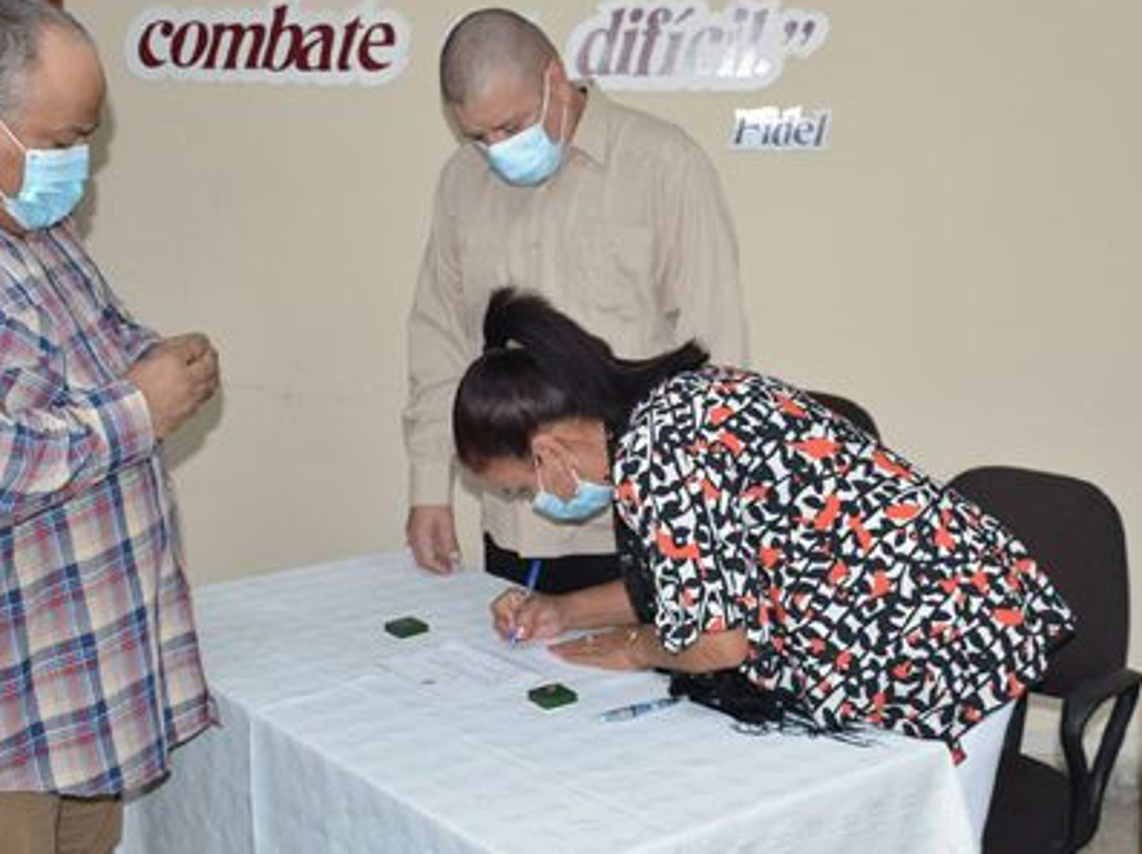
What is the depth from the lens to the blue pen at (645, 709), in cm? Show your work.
Opposite edges: (601, 719), (680, 700)
Actual span across the view ~ 10.0 cm
Span in pixels = sqrt((680 - 601)**2 + (719 - 700)**2) = 81 px
Focal length ~ 1660 px
Depth = focal length * actual span / span in pixels = 1660 * 10.0 / 81 = 204.9 cm
